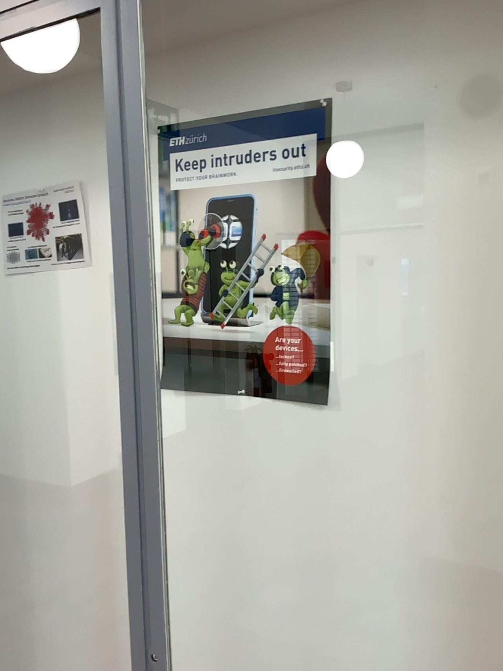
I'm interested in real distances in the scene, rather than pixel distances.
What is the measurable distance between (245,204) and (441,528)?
29.4 inches

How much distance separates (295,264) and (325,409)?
30cm

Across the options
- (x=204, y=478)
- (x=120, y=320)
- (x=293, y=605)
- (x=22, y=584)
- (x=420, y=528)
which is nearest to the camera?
(x=120, y=320)

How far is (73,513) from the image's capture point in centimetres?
167

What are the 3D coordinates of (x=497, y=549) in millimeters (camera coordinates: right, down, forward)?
(440, 382, 1130)

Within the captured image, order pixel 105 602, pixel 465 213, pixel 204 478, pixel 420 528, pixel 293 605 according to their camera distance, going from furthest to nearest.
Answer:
pixel 105 602, pixel 204 478, pixel 293 605, pixel 420 528, pixel 465 213

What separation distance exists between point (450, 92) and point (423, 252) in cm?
28

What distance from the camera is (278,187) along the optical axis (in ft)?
4.20

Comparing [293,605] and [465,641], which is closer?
[465,641]

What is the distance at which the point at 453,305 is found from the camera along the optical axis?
3.71 ft

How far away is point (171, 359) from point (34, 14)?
74 cm

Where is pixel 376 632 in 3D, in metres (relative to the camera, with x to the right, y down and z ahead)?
(0.25, 0.59, 1.26)

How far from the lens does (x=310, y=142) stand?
1234 mm

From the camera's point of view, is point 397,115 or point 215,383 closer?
point 397,115

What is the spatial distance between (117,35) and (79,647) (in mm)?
1511

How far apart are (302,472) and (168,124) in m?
0.82

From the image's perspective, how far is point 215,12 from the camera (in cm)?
118

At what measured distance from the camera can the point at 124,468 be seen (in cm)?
104

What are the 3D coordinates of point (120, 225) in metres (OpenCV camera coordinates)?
(-0.21, -0.17, 0.99)

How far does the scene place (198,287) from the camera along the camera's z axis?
141 centimetres

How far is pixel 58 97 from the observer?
1543mm

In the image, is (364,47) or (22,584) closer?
(364,47)

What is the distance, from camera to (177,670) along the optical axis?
4.95 ft
